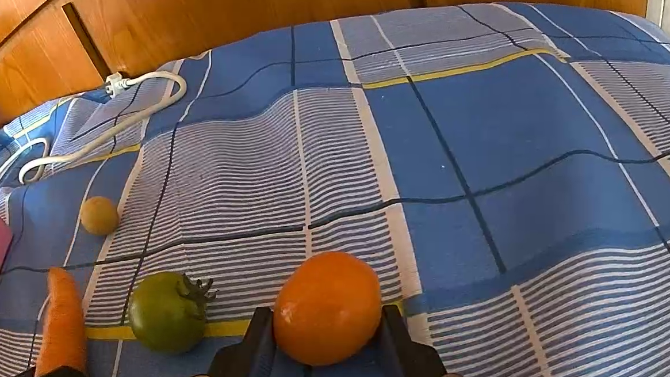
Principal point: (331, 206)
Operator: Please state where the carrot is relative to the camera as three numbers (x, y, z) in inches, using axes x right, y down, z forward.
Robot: (-4.8, 1.9, 4.9)
